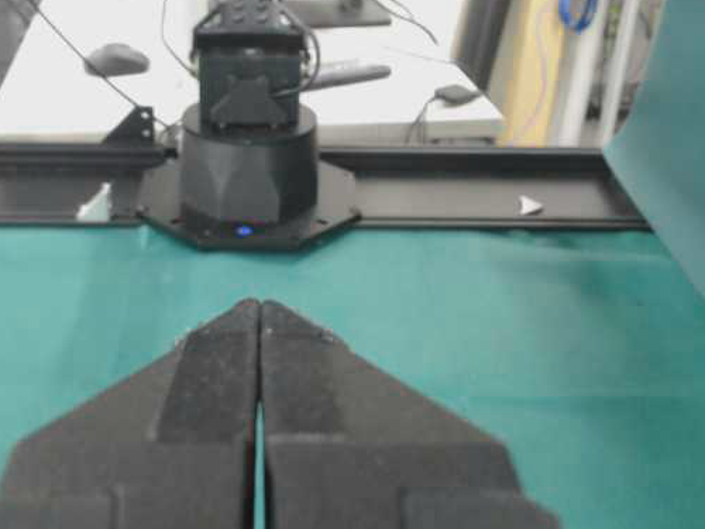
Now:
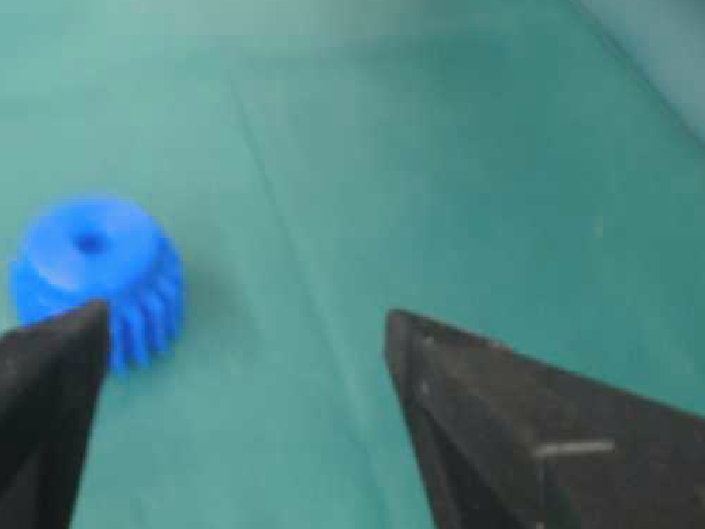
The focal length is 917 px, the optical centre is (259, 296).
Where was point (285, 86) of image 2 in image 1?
[512, 419]
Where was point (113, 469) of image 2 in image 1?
out of view
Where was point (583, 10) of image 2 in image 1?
out of view
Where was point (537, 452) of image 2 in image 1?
on the gripper
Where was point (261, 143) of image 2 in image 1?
hidden
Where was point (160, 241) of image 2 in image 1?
out of view
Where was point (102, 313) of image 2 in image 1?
on the gripper
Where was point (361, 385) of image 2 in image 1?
out of view
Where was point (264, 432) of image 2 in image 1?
out of view
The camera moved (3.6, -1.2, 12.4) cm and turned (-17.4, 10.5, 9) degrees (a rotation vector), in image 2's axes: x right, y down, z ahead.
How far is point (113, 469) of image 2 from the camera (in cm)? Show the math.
In image 1: out of view, so can't triangulate
Depth ≈ 32.4 cm
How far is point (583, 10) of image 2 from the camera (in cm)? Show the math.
In image 1: out of view, so can't triangulate
Depth ≈ 53.2 cm
